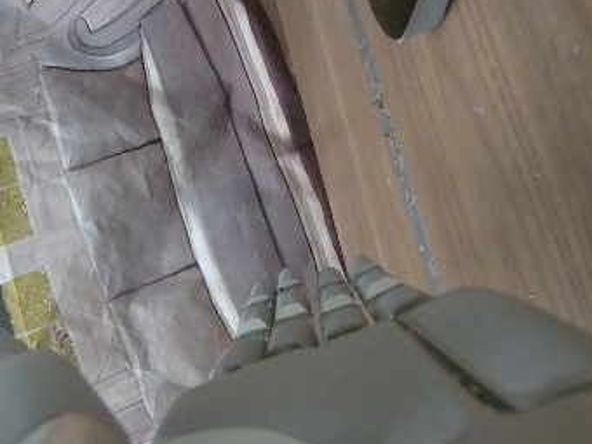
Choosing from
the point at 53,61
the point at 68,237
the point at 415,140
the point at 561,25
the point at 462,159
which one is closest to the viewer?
the point at 561,25

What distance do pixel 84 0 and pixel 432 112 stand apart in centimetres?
61.5

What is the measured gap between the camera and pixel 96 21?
0.616 m

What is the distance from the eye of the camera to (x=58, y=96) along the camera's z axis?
1.891 feet

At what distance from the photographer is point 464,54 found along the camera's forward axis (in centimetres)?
20.5

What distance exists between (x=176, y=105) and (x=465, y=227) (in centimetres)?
49.7

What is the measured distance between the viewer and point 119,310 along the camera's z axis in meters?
0.536

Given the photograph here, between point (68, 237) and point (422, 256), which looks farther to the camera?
point (68, 237)

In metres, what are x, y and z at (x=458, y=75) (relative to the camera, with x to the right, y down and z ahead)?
(0.078, -0.065, 0.212)

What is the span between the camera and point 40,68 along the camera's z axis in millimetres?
597

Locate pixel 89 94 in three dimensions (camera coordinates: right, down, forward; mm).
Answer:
(-328, -184, 592)

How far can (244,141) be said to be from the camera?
619 millimetres

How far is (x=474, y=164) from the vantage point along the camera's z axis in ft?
0.706

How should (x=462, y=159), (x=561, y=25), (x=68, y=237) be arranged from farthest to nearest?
(x=68, y=237), (x=462, y=159), (x=561, y=25)

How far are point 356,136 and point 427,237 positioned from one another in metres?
0.136

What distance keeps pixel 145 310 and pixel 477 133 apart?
491 millimetres

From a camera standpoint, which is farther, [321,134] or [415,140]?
[321,134]

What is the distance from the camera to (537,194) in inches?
6.95

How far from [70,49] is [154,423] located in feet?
1.861

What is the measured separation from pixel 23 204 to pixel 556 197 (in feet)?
1.930

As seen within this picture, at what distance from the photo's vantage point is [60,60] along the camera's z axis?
61.1 centimetres

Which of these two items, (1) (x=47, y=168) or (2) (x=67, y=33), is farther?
(2) (x=67, y=33)

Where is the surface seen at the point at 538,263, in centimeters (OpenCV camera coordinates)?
(10.3, 1.8, 18.4)
